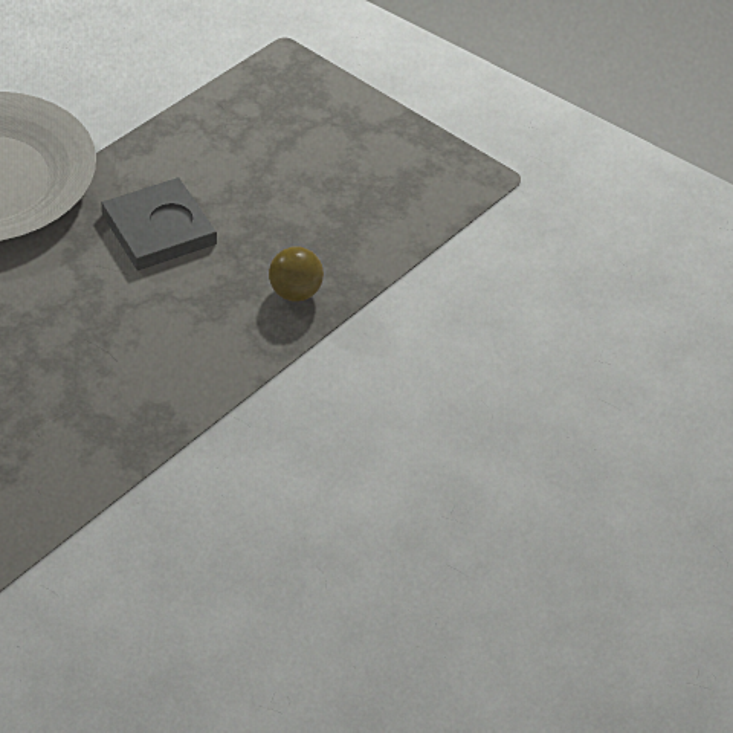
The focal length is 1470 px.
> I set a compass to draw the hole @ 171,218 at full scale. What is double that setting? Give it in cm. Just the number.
3.3
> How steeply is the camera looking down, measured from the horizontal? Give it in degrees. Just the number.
49
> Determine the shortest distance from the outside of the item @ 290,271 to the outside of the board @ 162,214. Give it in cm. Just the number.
5.7
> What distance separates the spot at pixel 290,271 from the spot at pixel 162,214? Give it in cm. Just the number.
13.0
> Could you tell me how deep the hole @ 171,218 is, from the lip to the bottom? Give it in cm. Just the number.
0.4
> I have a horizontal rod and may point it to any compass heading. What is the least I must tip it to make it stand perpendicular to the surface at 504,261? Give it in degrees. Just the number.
90
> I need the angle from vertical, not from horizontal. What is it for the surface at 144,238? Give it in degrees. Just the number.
90
